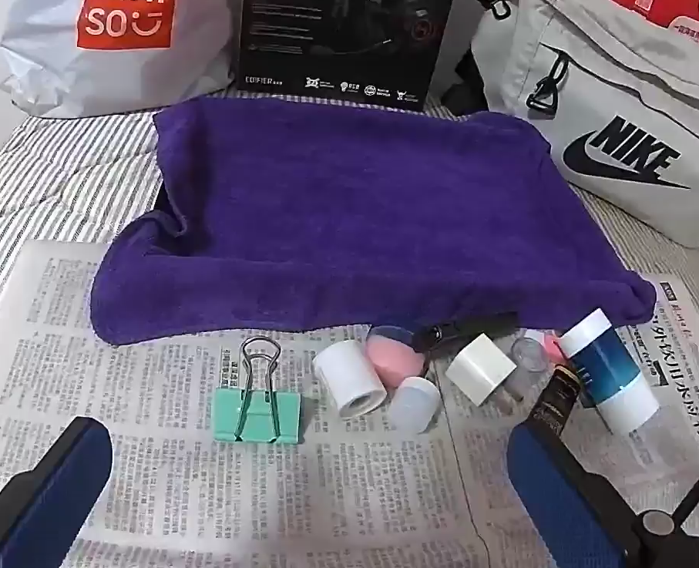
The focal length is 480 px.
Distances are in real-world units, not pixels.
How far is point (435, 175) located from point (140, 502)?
344 millimetres

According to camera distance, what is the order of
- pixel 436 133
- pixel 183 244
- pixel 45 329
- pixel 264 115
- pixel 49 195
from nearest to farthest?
pixel 45 329
pixel 183 244
pixel 49 195
pixel 264 115
pixel 436 133

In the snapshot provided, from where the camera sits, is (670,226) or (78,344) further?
(670,226)

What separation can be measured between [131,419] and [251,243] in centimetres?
14.4

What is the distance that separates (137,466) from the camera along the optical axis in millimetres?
199

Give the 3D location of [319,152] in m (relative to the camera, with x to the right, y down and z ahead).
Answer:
(-0.025, -0.115, 0.402)

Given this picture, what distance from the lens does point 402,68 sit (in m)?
0.472

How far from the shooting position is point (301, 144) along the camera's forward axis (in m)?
0.401

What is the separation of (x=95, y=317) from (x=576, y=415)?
0.964ft

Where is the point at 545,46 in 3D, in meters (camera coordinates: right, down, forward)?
(0.198, -0.233, 0.399)

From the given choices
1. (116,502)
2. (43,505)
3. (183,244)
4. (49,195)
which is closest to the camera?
(43,505)

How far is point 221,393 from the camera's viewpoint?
217 millimetres

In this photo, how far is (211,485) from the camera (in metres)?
0.200

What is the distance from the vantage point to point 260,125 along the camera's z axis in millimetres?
390

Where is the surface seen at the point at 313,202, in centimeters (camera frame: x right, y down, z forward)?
(-2.7, -6.2, 35.4)

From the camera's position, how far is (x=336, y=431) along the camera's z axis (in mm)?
235

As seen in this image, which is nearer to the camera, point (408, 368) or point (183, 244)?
point (408, 368)

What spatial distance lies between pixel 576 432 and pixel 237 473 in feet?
0.652

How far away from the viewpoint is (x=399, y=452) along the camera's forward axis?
23.2 cm

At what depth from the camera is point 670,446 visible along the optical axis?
0.254m

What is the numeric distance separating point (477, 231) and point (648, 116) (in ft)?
0.785

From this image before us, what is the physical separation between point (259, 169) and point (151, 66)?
150 mm

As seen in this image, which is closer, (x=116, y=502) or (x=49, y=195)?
(x=116, y=502)
